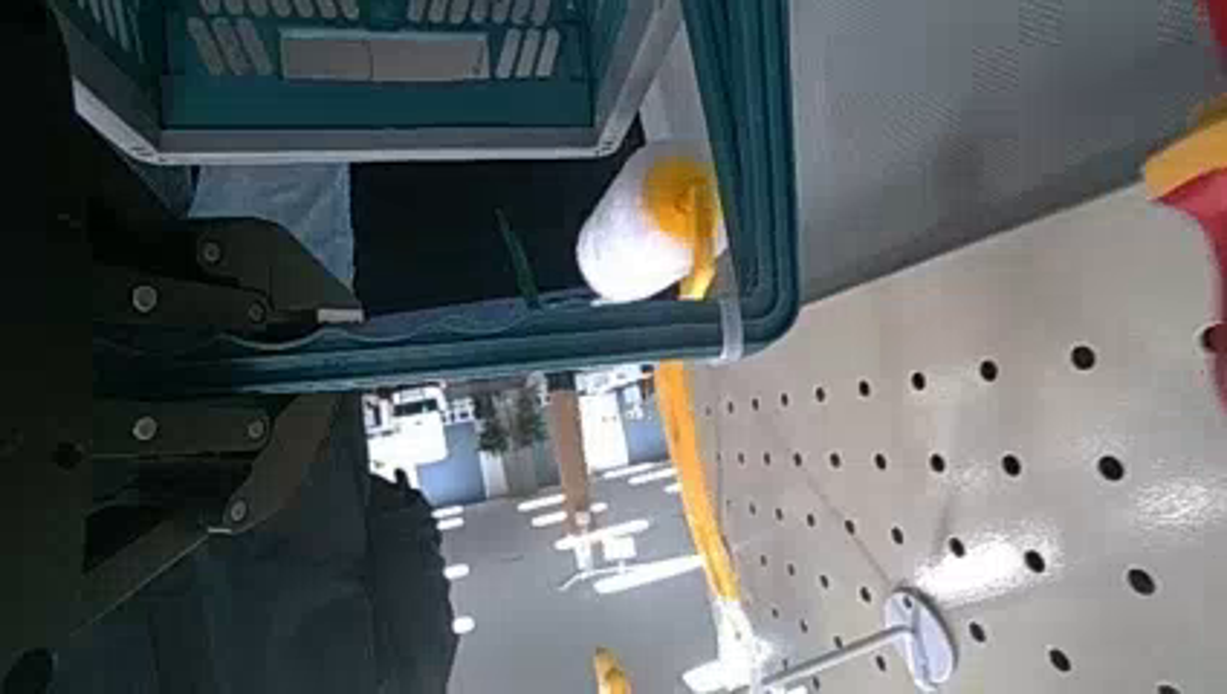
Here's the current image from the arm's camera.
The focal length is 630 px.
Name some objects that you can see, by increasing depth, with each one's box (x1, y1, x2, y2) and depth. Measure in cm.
1. white yellow plush toy: [576, 145, 726, 301], 19.5 cm
2. metal pegboard hook: [761, 590, 958, 694], 23.3 cm

